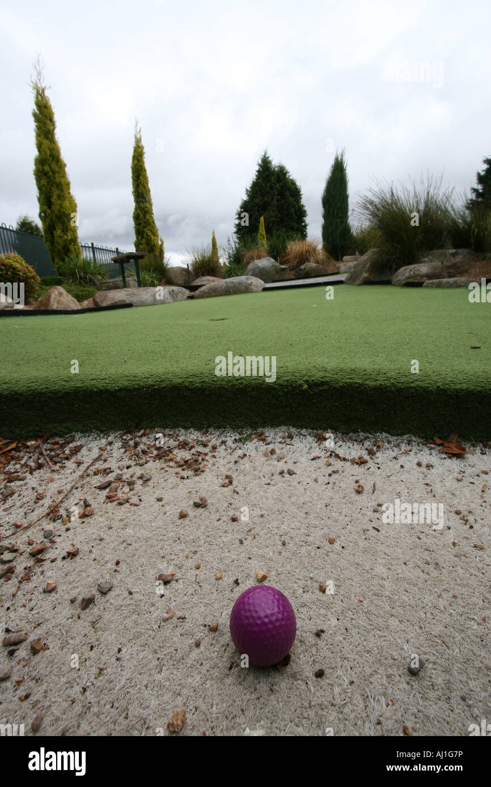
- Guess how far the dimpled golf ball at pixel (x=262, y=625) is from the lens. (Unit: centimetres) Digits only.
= 23
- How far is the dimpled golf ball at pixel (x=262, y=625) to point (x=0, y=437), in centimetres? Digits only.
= 22
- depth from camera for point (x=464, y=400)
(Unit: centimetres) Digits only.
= 29
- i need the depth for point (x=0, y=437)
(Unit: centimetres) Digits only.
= 31
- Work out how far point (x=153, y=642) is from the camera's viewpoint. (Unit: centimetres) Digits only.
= 24
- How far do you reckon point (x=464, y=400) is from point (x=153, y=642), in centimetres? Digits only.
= 24
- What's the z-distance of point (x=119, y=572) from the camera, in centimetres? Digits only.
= 25
